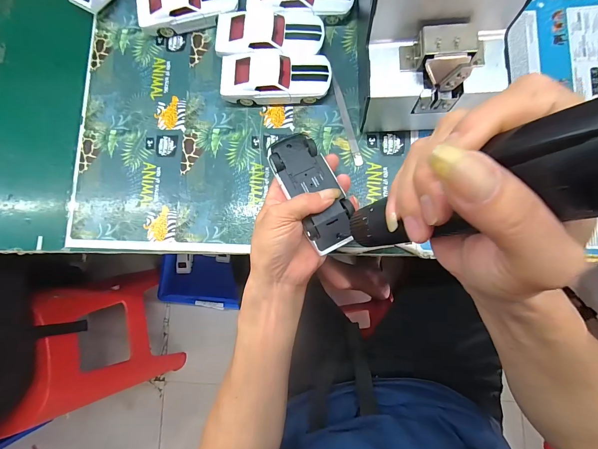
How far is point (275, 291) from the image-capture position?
11.07 inches

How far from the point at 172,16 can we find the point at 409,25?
0.286 m

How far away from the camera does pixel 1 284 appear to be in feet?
1.860

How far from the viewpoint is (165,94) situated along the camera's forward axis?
38.3 cm

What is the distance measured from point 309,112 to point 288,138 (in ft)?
0.234

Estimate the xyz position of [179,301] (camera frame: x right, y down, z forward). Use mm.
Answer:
(-418, 266, 1022)

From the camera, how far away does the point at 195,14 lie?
36.6 centimetres

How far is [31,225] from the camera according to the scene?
1.247 ft

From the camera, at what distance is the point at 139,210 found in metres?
0.368

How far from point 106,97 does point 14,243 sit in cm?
22.7

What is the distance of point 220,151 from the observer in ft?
1.205

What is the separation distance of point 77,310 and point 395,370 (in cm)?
75.3

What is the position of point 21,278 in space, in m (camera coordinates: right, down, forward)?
(-0.569, 0.110, 0.603)

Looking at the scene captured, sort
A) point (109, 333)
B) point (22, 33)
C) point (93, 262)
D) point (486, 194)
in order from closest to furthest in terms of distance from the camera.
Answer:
point (486, 194), point (22, 33), point (93, 262), point (109, 333)

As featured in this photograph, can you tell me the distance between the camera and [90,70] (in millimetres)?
397

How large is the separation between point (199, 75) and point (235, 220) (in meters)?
0.198

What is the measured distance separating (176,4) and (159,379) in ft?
3.819

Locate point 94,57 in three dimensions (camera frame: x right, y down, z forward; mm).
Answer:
(-278, -226, 398)

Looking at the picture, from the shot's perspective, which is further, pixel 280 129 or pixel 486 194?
pixel 280 129

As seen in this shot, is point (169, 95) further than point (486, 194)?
Yes

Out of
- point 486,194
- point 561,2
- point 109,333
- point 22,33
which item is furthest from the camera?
point 109,333

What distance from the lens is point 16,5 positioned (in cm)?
41.5

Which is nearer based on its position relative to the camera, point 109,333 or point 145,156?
point 145,156
